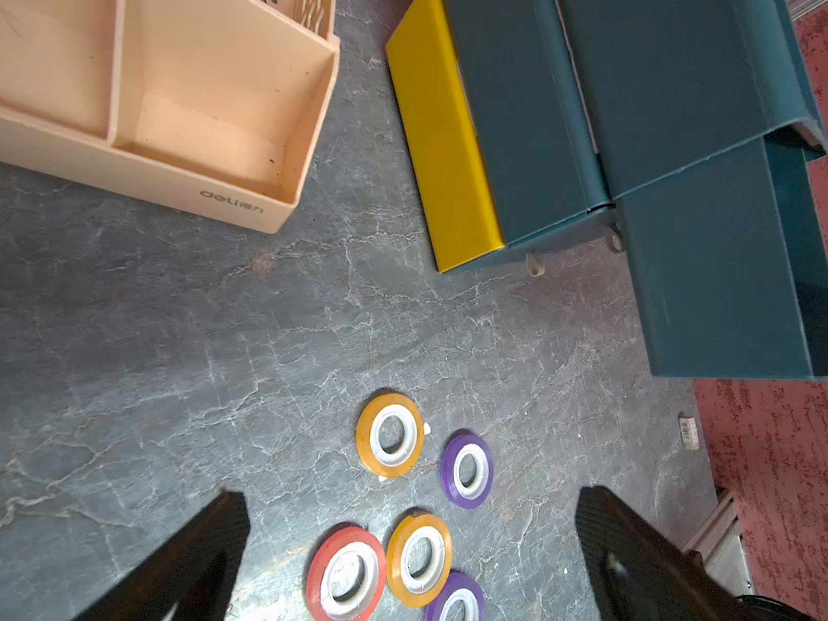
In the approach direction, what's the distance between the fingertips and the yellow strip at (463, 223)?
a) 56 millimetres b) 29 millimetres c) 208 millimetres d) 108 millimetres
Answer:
c) 208 millimetres
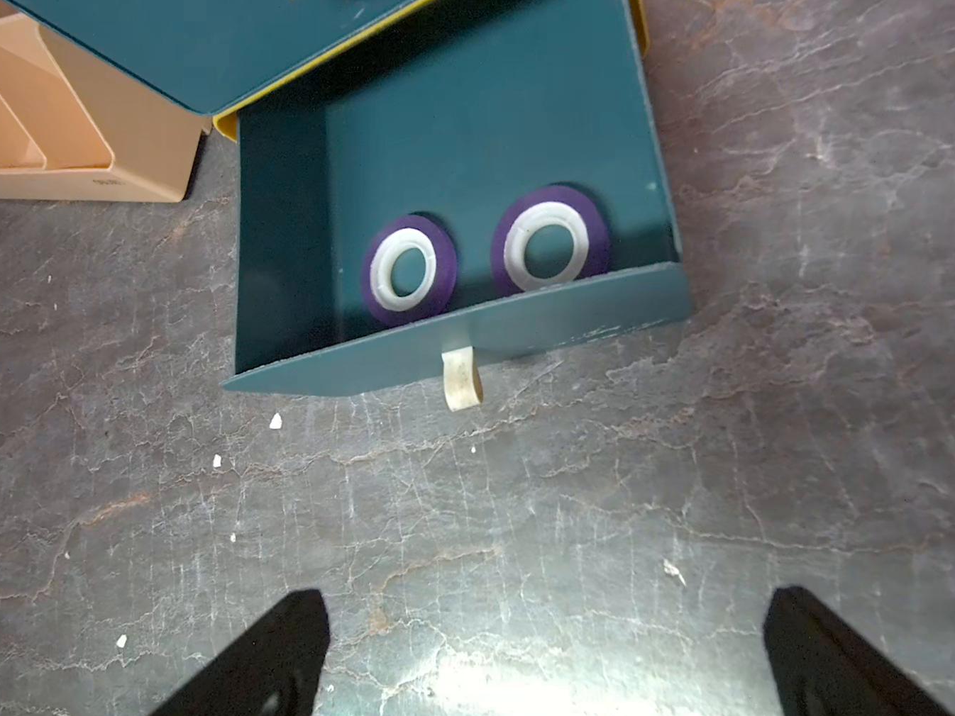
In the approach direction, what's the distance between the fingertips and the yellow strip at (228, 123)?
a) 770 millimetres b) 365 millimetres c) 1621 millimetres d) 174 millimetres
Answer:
d) 174 millimetres
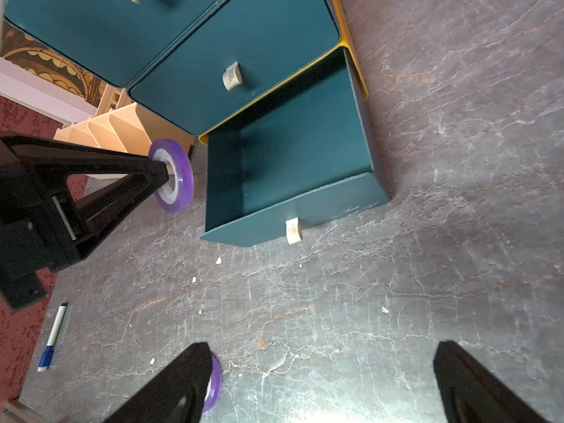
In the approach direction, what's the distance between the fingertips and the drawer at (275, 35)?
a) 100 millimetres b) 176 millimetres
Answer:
b) 176 millimetres
